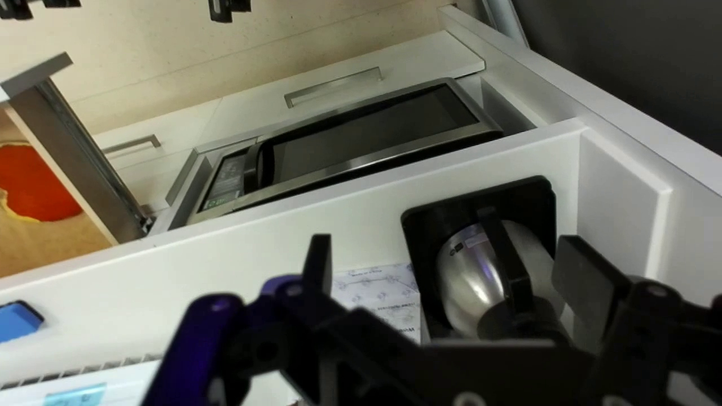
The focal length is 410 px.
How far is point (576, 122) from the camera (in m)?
0.569
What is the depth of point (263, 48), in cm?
131.4
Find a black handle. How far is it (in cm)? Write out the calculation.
Pixel: (259, 167)
Opposite edges: (243, 168), (274, 168)
Size in pixels = 274 - 243 = 31 px
Real size ≈ 5.5 cm
Distance = focal length · real size / size in pixels = 410 · 5.5 / 31 = 72.7 cm
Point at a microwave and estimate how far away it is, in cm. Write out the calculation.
Pixel: (419, 122)
Opposite edges: (206, 181), (478, 106)
Size in pixels = √((478 - 206)² + (181 - 106)²) = 282 px
Real size ≈ 54.0 cm
Distance = focal length · real size / size in pixels = 410 · 54.0 / 282 = 78.5 cm
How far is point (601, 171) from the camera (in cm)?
52.5
